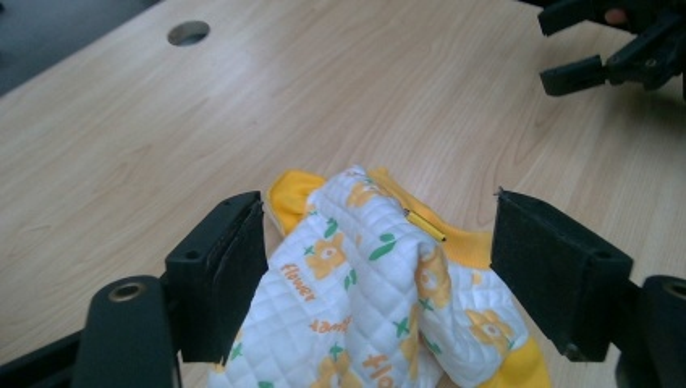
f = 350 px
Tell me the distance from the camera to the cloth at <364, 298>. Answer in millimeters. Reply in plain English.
155 mm or so.
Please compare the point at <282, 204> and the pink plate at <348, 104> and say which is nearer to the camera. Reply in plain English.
There isn't a pink plate in this view.
